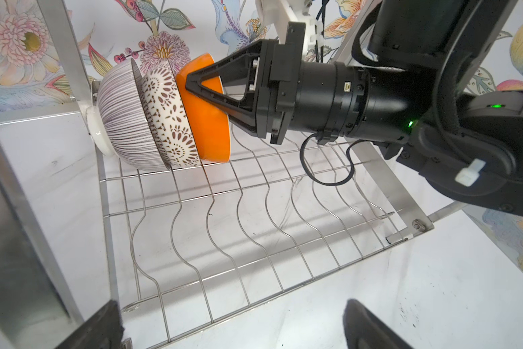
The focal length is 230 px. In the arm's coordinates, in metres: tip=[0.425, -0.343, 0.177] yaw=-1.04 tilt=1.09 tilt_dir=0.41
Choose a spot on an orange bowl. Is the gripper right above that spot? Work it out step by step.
Orange bowl: at (210, 128)
Where the gripper would land: (193, 338)
Offset right in the image ≈ -0.008 m (measured in the arm's xy plane; from this camera angle, the point appears right of the landing spot)
Offset up in the image ≈ 0.161 m
Image right, in the arm's axes = (cos(yaw), sin(yaw)) = (cos(-1.04), sin(-1.04)) = (0.506, -0.862)
Image up, in the arm's axes = (-sin(yaw), cos(yaw)) = (0.862, 0.506)
Move = offset right * image right + offset up * image up = -0.008 * (0.506, -0.862) + 0.161 * (0.862, 0.506) = (0.135, 0.088) m
New position = tip + move = (0.425, -0.343) + (0.135, 0.088) = (0.560, -0.255) m
Distance to move = sqrt(0.135^2 + 0.088^2) = 0.161 m
Lined up (within 0.02 m)? 0.161 >= 0.02, so no
